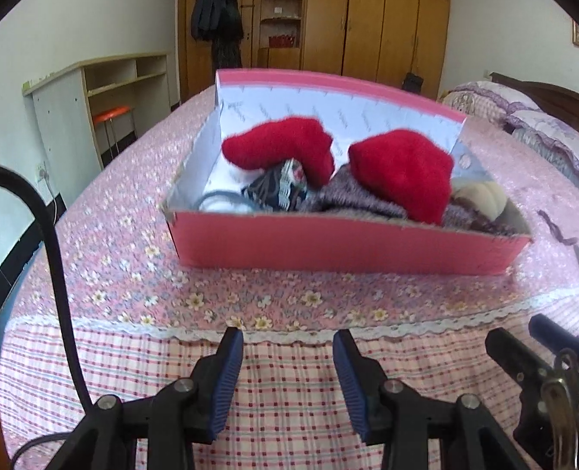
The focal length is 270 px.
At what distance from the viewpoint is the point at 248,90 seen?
9.24 inches

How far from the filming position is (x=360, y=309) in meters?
0.150

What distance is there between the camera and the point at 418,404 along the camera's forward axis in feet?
0.201

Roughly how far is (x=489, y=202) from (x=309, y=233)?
0.534ft

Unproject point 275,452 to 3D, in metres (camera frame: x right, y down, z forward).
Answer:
(-0.006, 0.098, 0.090)

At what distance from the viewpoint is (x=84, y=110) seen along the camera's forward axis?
817 millimetres

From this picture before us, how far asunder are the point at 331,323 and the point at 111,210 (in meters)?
0.204

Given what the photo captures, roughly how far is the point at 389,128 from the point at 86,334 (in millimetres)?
332

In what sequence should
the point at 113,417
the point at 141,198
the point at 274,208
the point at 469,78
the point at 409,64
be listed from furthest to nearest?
1. the point at 409,64
2. the point at 469,78
3. the point at 141,198
4. the point at 274,208
5. the point at 113,417

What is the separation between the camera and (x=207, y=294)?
15.1 cm

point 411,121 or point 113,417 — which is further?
point 411,121

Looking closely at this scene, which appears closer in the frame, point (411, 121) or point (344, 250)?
point (344, 250)

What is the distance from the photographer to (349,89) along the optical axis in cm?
23.5

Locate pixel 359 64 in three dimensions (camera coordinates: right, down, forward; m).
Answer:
(0.748, -1.868, 2.371)

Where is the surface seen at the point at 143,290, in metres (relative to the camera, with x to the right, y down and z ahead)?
(-0.093, 0.033, 0.148)

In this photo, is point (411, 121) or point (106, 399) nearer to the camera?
point (106, 399)

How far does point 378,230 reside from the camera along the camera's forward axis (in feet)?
0.452

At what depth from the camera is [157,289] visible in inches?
5.88

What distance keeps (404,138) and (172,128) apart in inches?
15.65

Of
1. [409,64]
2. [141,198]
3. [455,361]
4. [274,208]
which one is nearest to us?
[455,361]

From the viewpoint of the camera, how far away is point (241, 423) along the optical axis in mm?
100

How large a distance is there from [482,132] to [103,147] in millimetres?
2005

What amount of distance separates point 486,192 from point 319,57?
9.257 feet
